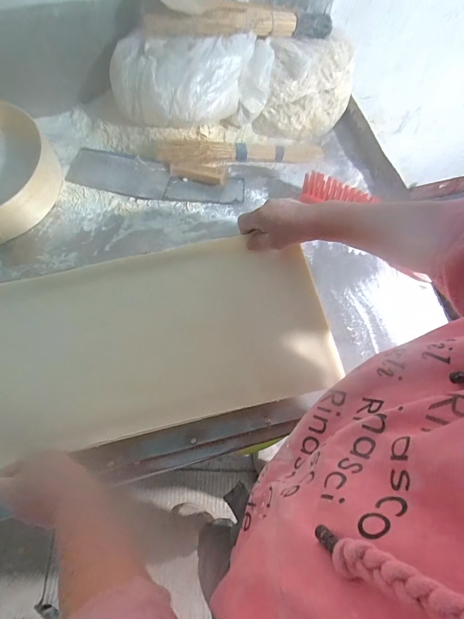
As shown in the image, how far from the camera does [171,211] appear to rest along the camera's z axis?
0.69 meters

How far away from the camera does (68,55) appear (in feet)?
2.21

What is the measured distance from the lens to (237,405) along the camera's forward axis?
1.491ft

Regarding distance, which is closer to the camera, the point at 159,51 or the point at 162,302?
the point at 162,302

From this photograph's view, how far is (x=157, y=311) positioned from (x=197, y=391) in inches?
5.02

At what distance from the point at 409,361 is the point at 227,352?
27.0 centimetres

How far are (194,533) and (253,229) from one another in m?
1.05

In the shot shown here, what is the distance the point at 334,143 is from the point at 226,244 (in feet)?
1.42

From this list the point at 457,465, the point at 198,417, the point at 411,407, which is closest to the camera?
the point at 457,465

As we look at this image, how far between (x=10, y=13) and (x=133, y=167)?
12.20 inches

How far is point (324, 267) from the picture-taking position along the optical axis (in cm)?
65.1

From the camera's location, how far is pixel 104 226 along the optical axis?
0.67m

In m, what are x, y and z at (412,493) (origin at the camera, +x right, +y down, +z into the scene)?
(0.089, 0.091, 0.166)

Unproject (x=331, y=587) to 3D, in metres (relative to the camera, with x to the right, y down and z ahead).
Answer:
(0.044, 0.122, 0.146)

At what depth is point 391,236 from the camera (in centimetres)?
42.6

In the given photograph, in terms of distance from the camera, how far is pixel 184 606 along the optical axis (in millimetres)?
1142

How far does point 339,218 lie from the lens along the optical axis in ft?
1.41

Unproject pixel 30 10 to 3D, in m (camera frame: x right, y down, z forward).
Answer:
(-0.358, -0.531, 0.596)

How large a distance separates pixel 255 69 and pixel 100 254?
482 millimetres

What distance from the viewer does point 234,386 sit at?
0.47 meters

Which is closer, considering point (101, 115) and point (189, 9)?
point (189, 9)

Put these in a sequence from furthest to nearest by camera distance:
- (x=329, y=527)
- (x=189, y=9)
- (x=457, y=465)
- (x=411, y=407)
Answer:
1. (x=189, y=9)
2. (x=411, y=407)
3. (x=329, y=527)
4. (x=457, y=465)

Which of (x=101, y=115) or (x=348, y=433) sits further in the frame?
(x=101, y=115)
